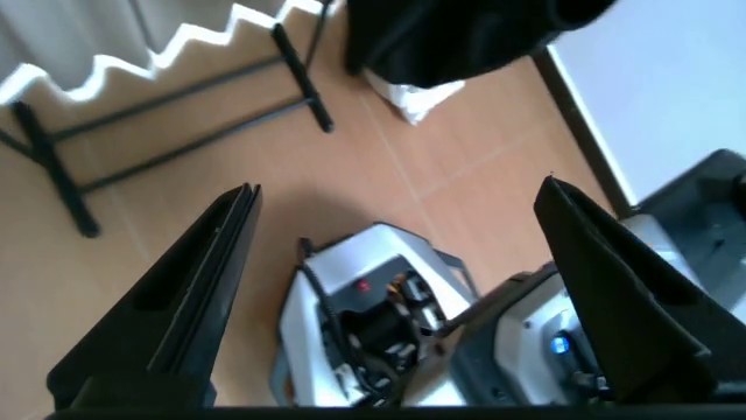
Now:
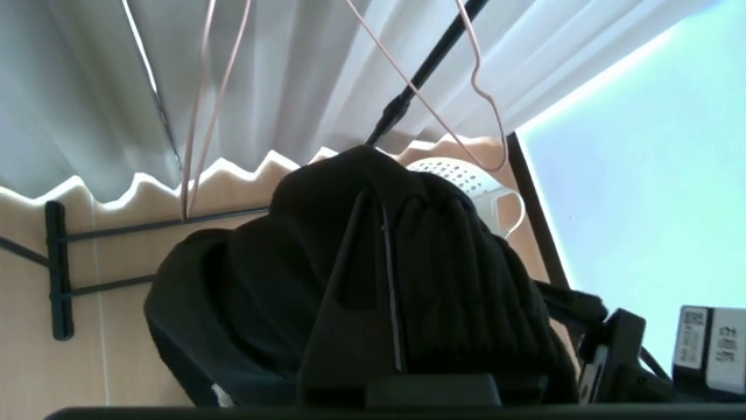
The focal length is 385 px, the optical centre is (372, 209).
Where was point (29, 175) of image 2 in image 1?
out of view
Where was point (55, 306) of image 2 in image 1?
[71, 205]
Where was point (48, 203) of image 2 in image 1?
[14, 105]
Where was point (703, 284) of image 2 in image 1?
[708, 38]
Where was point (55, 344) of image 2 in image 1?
[87, 241]
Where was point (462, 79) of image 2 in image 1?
out of view
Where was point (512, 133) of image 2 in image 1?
out of view
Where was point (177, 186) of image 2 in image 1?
[147, 60]
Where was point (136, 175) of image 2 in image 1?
[97, 58]
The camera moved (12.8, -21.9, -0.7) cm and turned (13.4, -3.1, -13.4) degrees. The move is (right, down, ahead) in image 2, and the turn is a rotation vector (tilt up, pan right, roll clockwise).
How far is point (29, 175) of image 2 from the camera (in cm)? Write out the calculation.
In image 1: out of view, so can't triangulate
Estimated depth: about 101.6 cm
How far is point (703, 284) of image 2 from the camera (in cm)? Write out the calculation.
In image 1: (708, 38)
Lens distortion: small
Corrected for the turn = (708, 38) rotated by (-13.4, 3.1, 13.4) degrees = (749, 213)
Shift in y = 213 - 284 = -71 px
Pixels from centre = 213 - 209 = 4 px
Depth = (focal length * move down - pixels from centre * move ahead) / shift = (385 * (-21.9) - 4 * (-0.7)) / (-71) = (-8431.5 - (-2.8)) / (-71) = -8428.7 / (-71) = 118.7 cm
